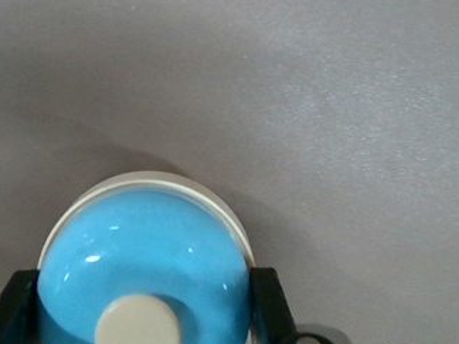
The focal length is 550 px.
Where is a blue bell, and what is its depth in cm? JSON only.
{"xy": [143, 316], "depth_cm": 12.3}
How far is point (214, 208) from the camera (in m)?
0.149
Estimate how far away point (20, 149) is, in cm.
19.0
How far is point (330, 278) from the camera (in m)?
0.186
